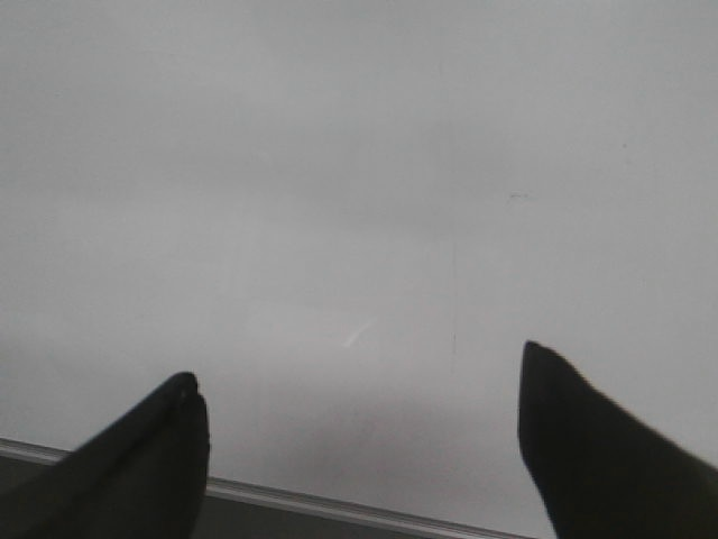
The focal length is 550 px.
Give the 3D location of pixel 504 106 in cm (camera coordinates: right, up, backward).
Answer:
(7.1, 7.2, -26.6)

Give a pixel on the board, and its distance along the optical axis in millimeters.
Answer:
[338,168], 292 millimeters

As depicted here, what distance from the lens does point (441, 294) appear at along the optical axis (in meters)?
0.317

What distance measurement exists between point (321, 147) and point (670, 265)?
19.1 centimetres

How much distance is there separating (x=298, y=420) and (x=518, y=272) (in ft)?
0.587

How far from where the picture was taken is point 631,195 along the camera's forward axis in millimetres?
275

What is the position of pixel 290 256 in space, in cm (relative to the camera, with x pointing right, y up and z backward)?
(-3.8, 0.0, -32.0)

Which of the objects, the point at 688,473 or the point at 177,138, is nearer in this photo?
the point at 688,473

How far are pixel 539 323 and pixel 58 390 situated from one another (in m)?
0.332

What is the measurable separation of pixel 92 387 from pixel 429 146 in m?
0.289

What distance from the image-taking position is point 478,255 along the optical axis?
0.993ft

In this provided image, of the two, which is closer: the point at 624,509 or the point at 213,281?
the point at 624,509

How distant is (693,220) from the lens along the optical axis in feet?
0.905

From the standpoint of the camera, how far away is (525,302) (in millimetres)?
311

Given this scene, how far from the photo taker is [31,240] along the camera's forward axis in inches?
13.57

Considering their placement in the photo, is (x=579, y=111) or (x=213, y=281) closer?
(x=579, y=111)

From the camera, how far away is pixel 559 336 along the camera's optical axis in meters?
0.318

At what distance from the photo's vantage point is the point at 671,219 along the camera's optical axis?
27.7 cm
